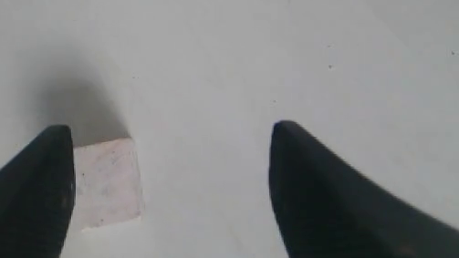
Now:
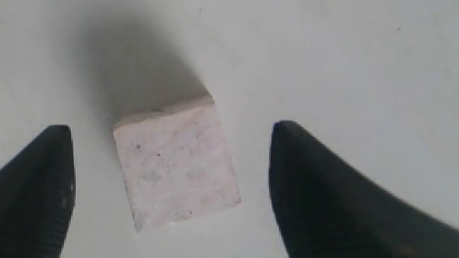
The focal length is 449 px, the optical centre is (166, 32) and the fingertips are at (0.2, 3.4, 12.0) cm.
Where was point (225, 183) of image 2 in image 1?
[129, 199]
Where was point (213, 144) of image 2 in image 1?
[123, 168]
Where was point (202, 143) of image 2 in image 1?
[115, 167]
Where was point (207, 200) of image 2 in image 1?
[115, 211]
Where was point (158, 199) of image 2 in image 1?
[79, 209]
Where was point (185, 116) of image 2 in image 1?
[106, 146]
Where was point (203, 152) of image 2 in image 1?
[115, 174]
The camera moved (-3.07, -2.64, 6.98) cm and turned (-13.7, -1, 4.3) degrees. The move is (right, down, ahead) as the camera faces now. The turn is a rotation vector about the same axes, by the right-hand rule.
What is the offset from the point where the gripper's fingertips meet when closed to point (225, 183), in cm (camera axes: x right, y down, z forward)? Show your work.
Match in image 1: (129, 199)
Lens distortion: small
With the camera's turn undone = (129, 199) rotated by (13.7, 1, -4.3) degrees = (147, 87)
Parallax in y = 87 - 183 = -96 px
Pixels from centre = 87 - 32 = 55 px
Depth = (focal length * move down - pixels from centre * move ahead) / parallax = (449 * (-2.64) - 55 * 6.98) / (-96) = (-1185.36 - 383.9) / (-96) = -1569.26 / (-96) = 16.3 cm
Right of the camera = (x - centre x) * depth / focal length = (225 - 166) * 16.3 / 449 = 2.1 cm
Down from the camera = (y - centre y) * depth / focal length = (183 - 32) * 16.3 / 449 = 5.5 cm
Offset = (right, down, depth) - fingertips = (2.1, 5.5, 16.3) - (0.2, 3.4, 12.0) = (1.9, 2.1, 4.3) cm
Is that point where the fingertips would close? no
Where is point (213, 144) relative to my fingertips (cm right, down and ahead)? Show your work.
Match in image 1: (123, 168)
Lens distortion: small
With the camera's turn undone = (123, 168) rotated by (13.7, 1, -4.3) degrees = (139, 59)
Parallax in y = 59 - 144 = -85 px
Pixels from centre = 59 - 32 = 27 px
Depth = (focal length * move down - pixels from centre * move ahead) / parallax = (449 * (-2.64) - 27 * 6.98) / (-85) = (-1185.36 - 188.46) / (-85) = -1373.82 / (-85) = 16.2 cm
Right of the camera = (x - centre x) * depth / focal length = (213 - 166) * 16.2 / 449 = 1.7 cm
Down from the camera = (y - centre y) * depth / focal length = (144 - 32) * 16.2 / 449 = 4.0 cm
Offset = (right, down, depth) - fingertips = (1.7, 4.0, 16.2) - (0.2, 3.4, 12.0) = (1.5, 0.6, 4.2) cm
Is that point where the fingertips would close? no
